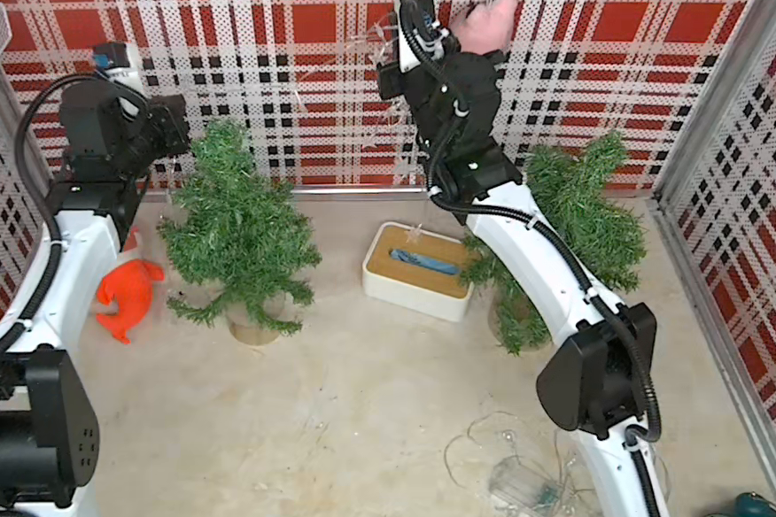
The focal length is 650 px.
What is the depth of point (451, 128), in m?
0.681
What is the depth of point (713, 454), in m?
0.912
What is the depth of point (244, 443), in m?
0.931
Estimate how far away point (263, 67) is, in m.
1.074
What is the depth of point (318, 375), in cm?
99.8
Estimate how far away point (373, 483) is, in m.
0.887
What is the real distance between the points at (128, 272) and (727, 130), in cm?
102.1
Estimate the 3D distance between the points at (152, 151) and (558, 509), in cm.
69.0
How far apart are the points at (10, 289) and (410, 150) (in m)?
0.771
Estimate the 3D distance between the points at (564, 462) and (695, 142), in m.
0.629
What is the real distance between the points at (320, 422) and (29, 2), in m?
0.762
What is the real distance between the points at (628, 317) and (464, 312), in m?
0.447
